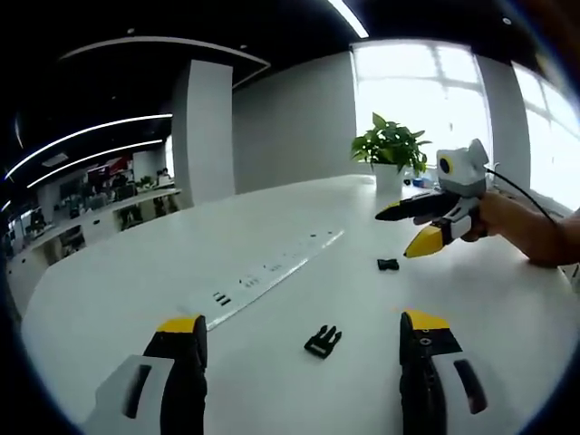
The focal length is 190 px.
The distance between the lens and the spot at [414, 254] is 0.18 m.
The spot at [343, 232] appears at a camera distance of 0.37 m.
Relative to the camera, the spot at [140, 162] sits at a depth of 4.26 m.
The 3D distance between the spot at [414, 254] and the spot at [343, 232] comes to 0.20 m.
The segment joining the spot at [212, 82] and the spot at [208, 333] has a length of 2.81 m.
The spot at [212, 82] sits 1.79 m from the camera.
